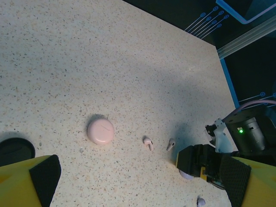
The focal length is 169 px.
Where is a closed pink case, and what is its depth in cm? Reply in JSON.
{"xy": [101, 130], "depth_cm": 30.0}
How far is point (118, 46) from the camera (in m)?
0.42
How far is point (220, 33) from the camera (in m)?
0.71
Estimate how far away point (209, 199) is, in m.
0.43
